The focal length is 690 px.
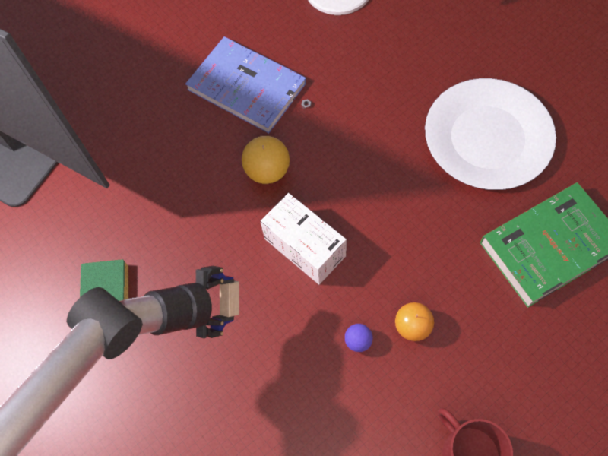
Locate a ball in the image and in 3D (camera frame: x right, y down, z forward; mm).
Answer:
(359, 337), at (86, 171, 1076)

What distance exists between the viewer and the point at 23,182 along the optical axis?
1.250 metres

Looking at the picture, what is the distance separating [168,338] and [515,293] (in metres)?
0.577

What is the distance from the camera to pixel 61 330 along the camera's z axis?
1146 millimetres

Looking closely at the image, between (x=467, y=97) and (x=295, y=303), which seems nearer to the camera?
(x=295, y=303)

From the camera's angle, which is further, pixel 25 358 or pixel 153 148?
pixel 153 148

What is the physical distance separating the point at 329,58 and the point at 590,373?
0.736 metres

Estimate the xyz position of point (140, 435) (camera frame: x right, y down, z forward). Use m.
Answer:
(-0.254, 0.324, 1.074)

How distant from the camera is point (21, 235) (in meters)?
1.219

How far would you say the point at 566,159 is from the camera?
1233 mm

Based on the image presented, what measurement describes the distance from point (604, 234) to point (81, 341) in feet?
2.743

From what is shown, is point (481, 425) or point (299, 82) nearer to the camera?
point (481, 425)

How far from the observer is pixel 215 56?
1332 millimetres

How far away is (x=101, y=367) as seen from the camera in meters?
1.119

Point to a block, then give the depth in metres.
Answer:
[229,299], 1.001 metres

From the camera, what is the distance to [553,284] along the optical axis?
1109 millimetres

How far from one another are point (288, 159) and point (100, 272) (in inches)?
14.65

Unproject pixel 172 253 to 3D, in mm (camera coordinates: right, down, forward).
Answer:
(-228, 44, 1193)

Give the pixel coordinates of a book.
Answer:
[246,84]

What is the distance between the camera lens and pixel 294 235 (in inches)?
43.83

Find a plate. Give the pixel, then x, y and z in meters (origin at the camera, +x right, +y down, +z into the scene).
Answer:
(490,134), at (0.340, -0.171, 1.255)
